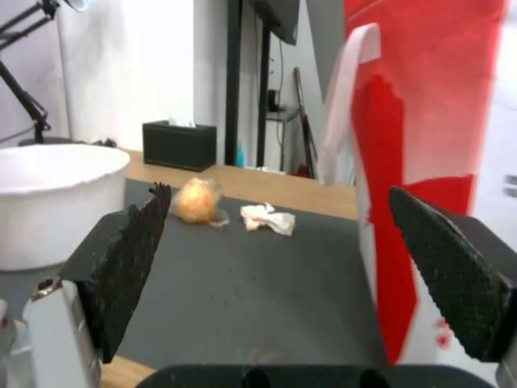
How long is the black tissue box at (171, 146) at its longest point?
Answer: That's around 22.7 cm.
